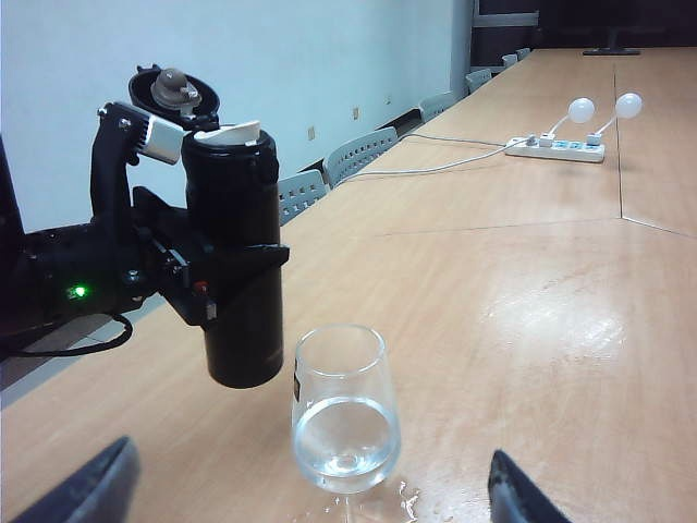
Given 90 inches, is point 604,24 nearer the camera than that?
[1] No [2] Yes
[1]
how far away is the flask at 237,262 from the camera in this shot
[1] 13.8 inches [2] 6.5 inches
[1]
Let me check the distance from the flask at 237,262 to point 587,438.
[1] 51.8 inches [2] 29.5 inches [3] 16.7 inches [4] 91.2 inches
[3]
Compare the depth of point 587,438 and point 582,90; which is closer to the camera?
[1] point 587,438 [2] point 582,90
[1]
